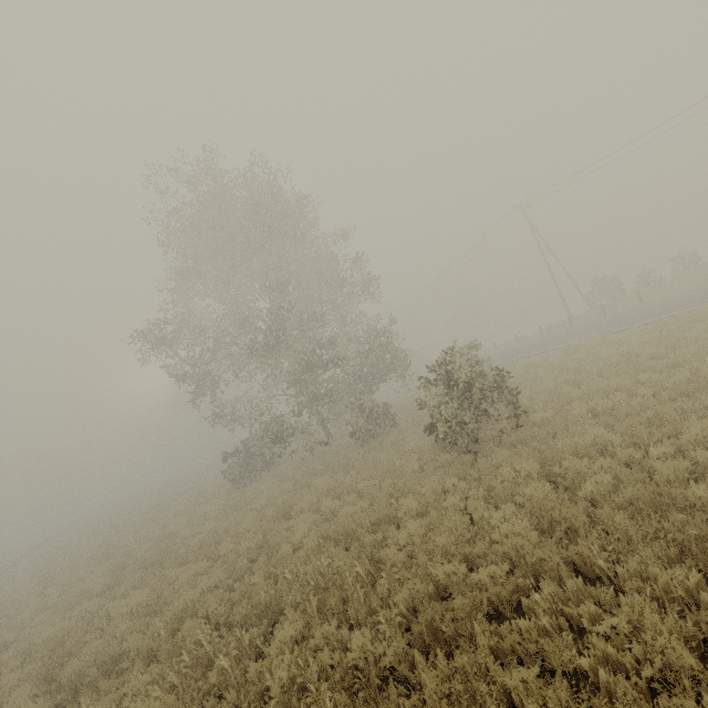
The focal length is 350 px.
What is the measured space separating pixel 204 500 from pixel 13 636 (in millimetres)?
11323

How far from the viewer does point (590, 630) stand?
408 cm

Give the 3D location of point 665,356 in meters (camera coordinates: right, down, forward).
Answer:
(10.14, 0.09, 11.53)

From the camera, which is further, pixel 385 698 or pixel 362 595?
pixel 362 595

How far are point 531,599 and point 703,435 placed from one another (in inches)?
178

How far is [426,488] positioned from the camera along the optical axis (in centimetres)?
924

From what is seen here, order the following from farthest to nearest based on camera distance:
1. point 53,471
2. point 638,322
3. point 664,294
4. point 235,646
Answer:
point 53,471
point 664,294
point 638,322
point 235,646

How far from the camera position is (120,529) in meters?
25.9

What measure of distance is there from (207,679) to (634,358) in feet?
45.2

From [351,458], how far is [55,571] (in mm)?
18171

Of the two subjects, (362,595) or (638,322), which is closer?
(362,595)

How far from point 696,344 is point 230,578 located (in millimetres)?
15579

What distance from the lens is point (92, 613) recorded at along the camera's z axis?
11266mm

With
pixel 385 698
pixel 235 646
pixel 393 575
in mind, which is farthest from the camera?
pixel 235 646

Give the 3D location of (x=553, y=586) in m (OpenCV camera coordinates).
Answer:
(2.58, 3.01, 4.57)

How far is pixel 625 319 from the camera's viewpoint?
2069 centimetres

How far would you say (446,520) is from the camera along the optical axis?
6.58m

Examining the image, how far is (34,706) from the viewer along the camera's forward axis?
22.5 ft

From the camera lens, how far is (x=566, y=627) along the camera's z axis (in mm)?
4203

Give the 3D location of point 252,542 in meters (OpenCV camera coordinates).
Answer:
(-3.04, 5.67, 10.63)

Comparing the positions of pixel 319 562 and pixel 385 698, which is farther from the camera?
pixel 319 562
